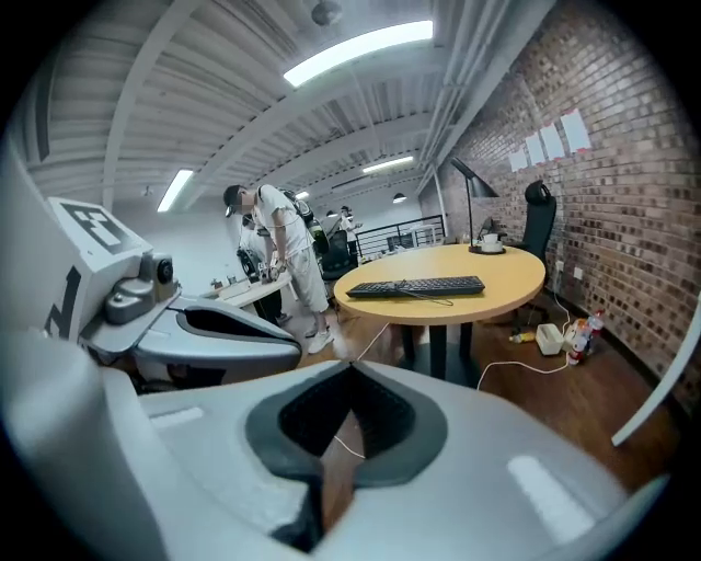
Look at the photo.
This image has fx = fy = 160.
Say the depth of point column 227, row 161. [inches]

Around 74.4 inches.

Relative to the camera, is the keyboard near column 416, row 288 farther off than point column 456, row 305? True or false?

True.

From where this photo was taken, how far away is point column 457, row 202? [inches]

Around 136.6 inches.

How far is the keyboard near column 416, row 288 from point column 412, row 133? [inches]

Around 141.5 inches.

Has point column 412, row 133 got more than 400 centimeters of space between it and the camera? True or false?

False.

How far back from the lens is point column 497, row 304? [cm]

Around 32.6 centimeters.

